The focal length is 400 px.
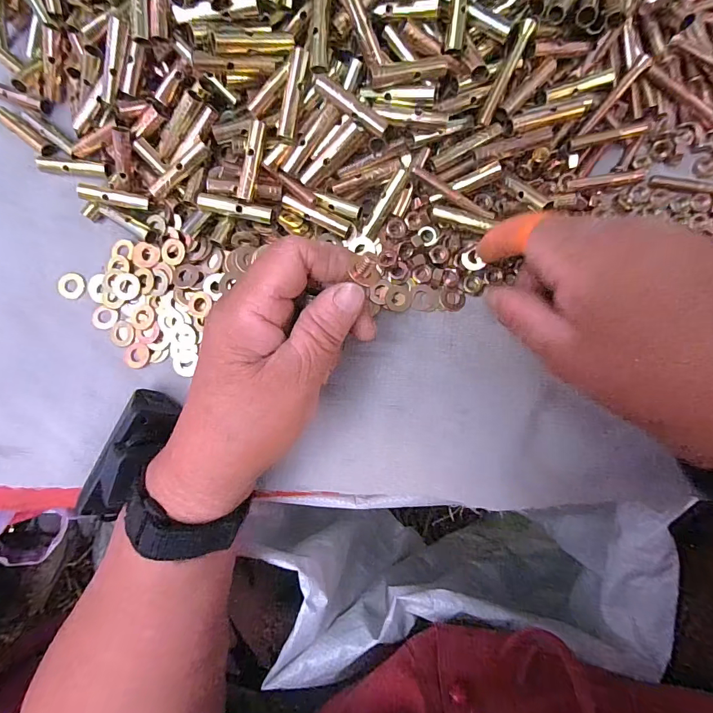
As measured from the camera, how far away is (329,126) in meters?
0.222

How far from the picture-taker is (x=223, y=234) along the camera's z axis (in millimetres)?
236

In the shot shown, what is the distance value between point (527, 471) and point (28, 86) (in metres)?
0.391

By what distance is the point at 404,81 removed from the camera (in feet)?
0.717

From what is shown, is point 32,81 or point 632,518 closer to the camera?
point 32,81

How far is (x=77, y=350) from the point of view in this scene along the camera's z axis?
251 mm

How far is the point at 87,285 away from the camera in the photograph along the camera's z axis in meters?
0.254

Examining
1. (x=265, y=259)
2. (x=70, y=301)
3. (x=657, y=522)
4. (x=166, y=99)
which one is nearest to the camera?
(x=265, y=259)

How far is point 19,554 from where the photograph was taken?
0.369 metres

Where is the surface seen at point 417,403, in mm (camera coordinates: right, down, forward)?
(37, 28, 246)

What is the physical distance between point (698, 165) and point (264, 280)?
282mm

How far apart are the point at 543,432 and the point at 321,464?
136 millimetres

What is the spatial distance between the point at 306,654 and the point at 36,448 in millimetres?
222

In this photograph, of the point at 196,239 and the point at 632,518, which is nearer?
the point at 196,239

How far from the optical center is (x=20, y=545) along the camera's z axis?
370mm

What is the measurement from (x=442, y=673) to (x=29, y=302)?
34.9 cm

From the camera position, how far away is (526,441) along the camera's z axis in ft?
0.803

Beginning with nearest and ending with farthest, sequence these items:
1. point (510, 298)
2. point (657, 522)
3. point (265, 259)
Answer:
1. point (265, 259)
2. point (510, 298)
3. point (657, 522)

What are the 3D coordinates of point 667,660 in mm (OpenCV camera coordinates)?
(213, 208, 284)

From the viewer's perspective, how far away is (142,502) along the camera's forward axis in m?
0.190

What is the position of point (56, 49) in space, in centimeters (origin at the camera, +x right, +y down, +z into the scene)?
(-18.6, -19.0, 24.2)

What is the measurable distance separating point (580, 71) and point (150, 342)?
0.314 m

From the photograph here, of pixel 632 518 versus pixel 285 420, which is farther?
pixel 632 518
